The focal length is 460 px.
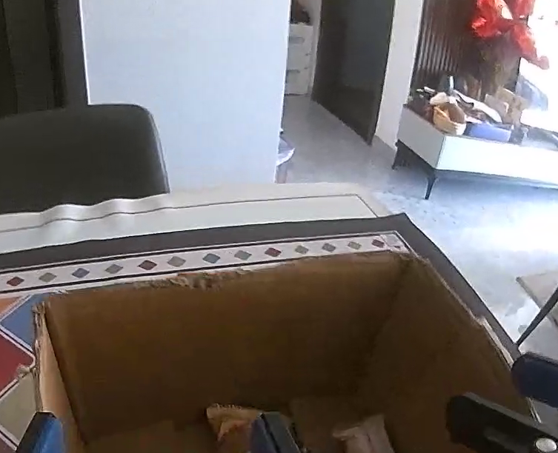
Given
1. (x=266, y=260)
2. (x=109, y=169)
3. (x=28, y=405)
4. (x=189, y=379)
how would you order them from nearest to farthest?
(x=189, y=379)
(x=28, y=405)
(x=266, y=260)
(x=109, y=169)

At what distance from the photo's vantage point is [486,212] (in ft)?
7.982

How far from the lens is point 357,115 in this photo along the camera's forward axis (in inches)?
125.23

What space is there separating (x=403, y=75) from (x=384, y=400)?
247.8cm

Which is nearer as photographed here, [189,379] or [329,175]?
[189,379]

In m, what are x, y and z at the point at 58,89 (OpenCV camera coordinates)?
(-0.611, -0.425, 1.185)

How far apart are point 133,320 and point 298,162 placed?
2.338 metres

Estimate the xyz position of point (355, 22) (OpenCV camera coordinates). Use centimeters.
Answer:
(63.2, -149.4, 310.4)

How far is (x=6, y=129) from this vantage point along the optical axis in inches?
20.87

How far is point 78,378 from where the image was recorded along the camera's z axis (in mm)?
239

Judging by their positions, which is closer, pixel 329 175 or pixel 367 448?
pixel 367 448

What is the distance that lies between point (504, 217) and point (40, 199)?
2492 mm

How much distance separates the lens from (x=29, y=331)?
0.367m

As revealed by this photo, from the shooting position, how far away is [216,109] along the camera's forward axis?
1.366 m

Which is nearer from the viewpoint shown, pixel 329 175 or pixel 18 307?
pixel 18 307

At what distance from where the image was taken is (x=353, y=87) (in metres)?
3.247

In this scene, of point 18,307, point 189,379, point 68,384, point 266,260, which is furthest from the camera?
point 266,260

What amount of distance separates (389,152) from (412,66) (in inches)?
22.58

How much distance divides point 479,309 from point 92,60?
3.644ft

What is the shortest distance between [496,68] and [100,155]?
2.539 metres

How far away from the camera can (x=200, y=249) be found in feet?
1.682

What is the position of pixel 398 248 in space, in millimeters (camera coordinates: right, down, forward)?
(156, 23, 580)

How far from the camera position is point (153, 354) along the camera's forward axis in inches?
9.83
